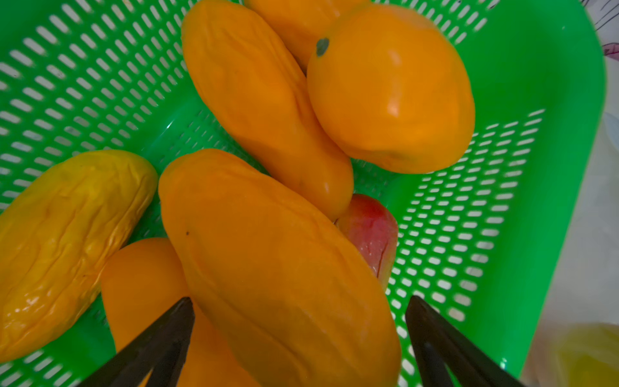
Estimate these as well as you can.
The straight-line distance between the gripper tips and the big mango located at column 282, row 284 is 0.028 meters.
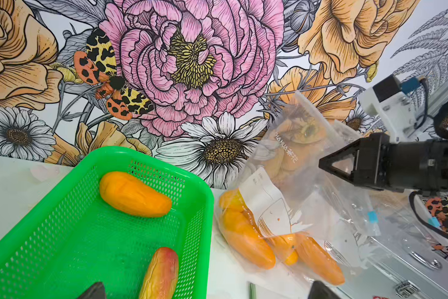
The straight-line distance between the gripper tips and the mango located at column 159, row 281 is 0.277 meters.
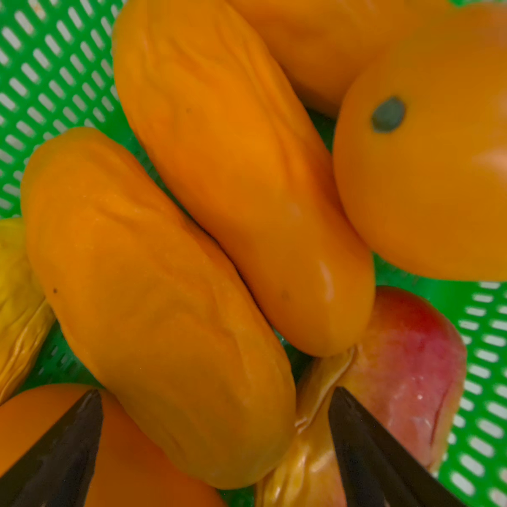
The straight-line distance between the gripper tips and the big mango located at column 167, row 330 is 0.030 meters.
